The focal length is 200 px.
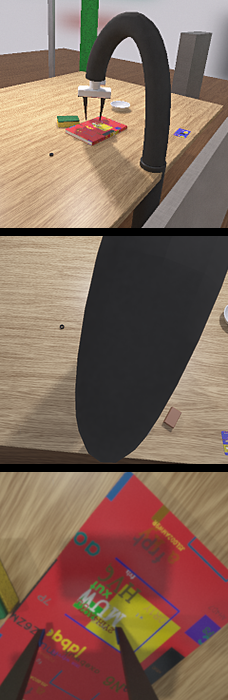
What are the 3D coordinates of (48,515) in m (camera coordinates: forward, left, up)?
(0.151, 0.052, 0.055)

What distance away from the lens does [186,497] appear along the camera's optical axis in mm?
157

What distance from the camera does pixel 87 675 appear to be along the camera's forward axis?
0.199 m

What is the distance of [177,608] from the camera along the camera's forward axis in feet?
0.585

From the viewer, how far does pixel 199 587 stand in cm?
17.2

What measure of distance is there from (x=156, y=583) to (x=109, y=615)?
0.049m

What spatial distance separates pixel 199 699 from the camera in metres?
0.249

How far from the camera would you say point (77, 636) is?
0.180m

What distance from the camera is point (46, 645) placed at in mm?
180

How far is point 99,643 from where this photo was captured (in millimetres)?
185

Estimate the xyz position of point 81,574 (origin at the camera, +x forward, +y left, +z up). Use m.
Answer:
(0.157, 0.026, 0.010)

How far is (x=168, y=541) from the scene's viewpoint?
0.154 m

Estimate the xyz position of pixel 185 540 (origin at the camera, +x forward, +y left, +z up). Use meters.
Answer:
(0.155, -0.054, 0.035)
